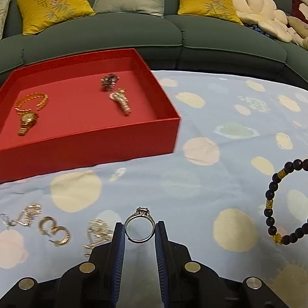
the depth at the red tray at (76, 153)?
Approx. 192 millimetres.
Not the pixel distance, the real one: how far is pixel (70, 138) from the red tray at (76, 153)?
Approx. 21 millimetres.
Which has the larger distance to the camera, the worktop at (238, 143) or pixel (291, 69)?
Pixel (291, 69).
